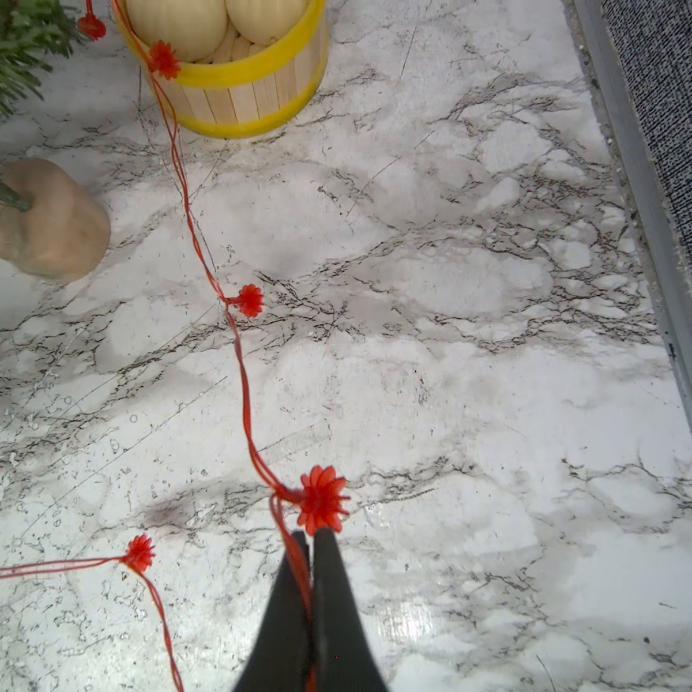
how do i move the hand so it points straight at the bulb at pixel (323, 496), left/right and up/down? 0.2 centimetres right and 1.4 centimetres up.
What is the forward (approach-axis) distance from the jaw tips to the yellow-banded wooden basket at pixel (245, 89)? 26.8 centimetres.
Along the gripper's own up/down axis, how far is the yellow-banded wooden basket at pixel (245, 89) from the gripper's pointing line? 11.2 centimetres up.
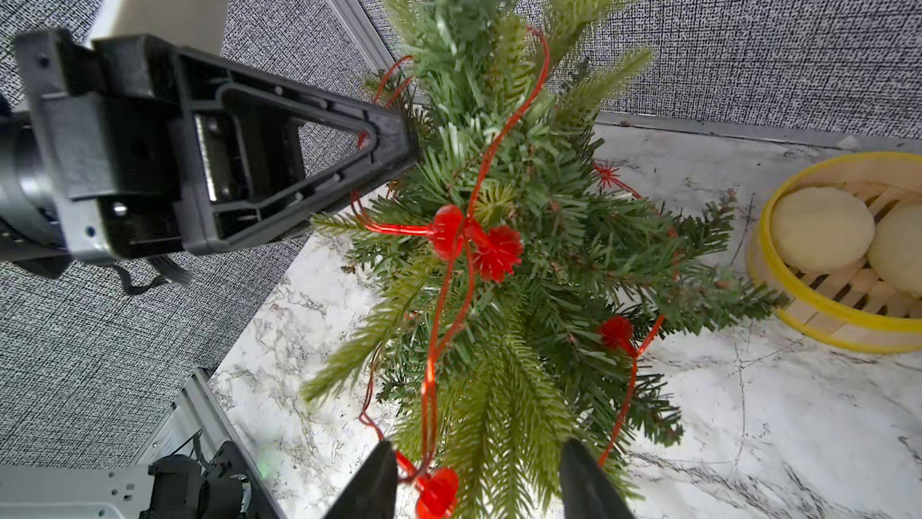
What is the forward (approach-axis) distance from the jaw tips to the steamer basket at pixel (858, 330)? 17.3 centimetres.
